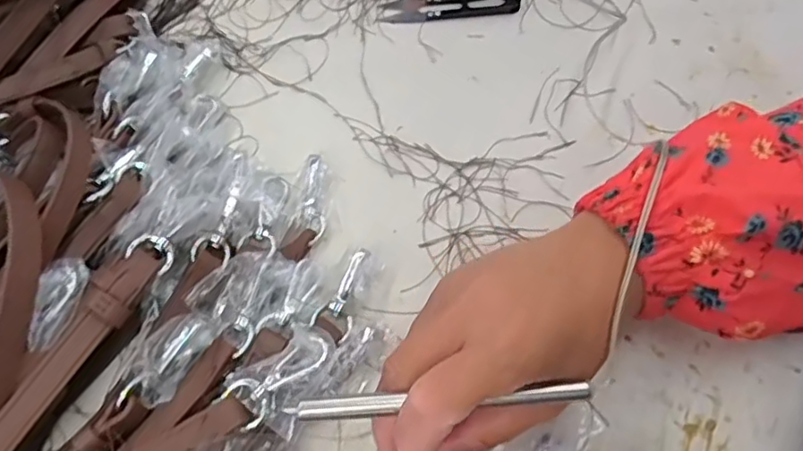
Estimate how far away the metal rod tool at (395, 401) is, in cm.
25.8
